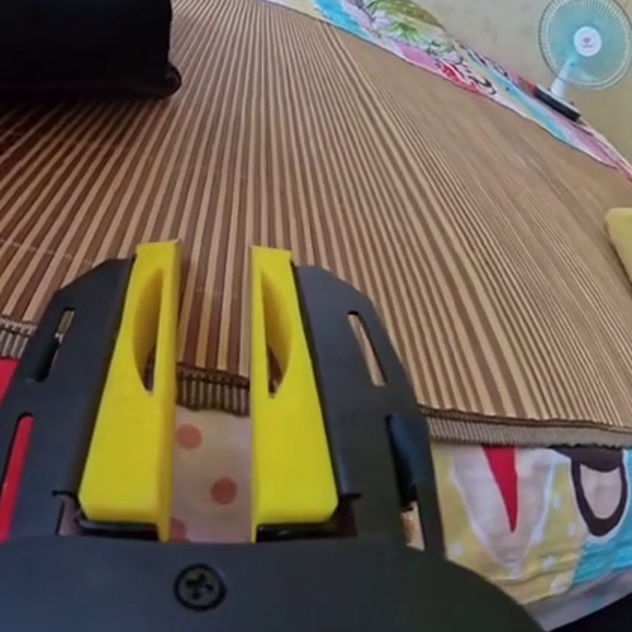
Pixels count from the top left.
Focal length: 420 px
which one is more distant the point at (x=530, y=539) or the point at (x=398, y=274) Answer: the point at (x=398, y=274)
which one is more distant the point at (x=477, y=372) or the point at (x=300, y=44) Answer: the point at (x=300, y=44)
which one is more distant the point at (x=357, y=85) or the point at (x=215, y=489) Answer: the point at (x=357, y=85)
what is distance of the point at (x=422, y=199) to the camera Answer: 38.8 cm
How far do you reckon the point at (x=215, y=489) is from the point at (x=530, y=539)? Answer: 18.0 cm
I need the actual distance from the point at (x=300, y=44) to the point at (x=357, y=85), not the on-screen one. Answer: 14.6 cm
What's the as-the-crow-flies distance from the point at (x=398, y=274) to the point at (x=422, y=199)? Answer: 13.6 cm
